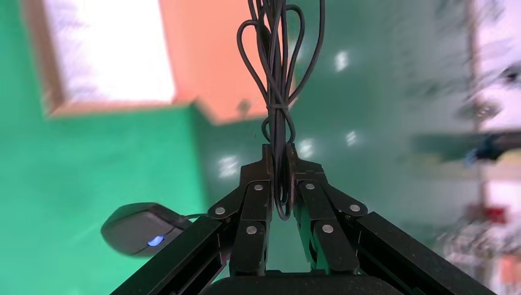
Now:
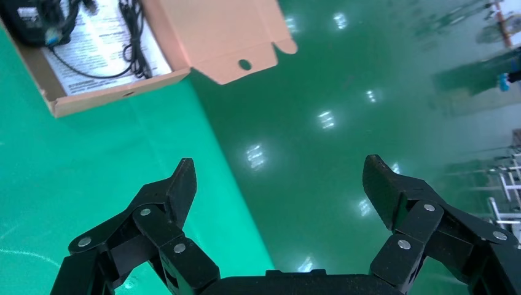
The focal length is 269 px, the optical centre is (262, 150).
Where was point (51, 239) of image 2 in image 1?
[89, 179]
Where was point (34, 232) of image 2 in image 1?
[76, 169]
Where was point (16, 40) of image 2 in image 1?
out of view
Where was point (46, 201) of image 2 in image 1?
[92, 142]
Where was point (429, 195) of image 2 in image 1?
on the gripper
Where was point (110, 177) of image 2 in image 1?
[153, 133]
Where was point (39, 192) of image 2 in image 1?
[87, 131]
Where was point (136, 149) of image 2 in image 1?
[181, 112]
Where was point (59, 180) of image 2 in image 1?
[107, 125]
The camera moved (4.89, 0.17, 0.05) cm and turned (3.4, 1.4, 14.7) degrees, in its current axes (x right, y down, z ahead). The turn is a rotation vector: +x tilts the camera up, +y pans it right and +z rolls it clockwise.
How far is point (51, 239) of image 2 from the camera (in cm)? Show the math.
Match in image 1: (89, 179)
Lens distortion: small
Without the rotation = (89, 179) rotated by (-3.4, -1.4, -14.7) degrees = (93, 241)
Parallax in x = 93 − 51 = 42 px
Pixels from centre = 93 − 262 = -169 px
Depth = (focal length × move right − pixels from centre × move ahead) / parallax = (269 × 4.89 − (-169) × 0.05) / 42 = (1315.41 − (-8.45)) / 42 = 1323.86 / 42 = 31.5 cm
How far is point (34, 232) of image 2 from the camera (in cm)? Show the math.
Match in image 1: (76, 169)
Lens distortion: small
Without the rotation = (76, 169) rotated by (-3.4, -1.4, -14.7) degrees = (77, 234)
Parallax in x = 77 − 34 = 43 px
Pixels from centre = 77 − 262 = -185 px
Depth = (focal length × move right − pixels from centre × move ahead) / parallax = (269 × 4.89 − (-185) × 0.05) / 43 = (1315.41 − (-9.25)) / 43 = 1324.66 / 43 = 30.8 cm
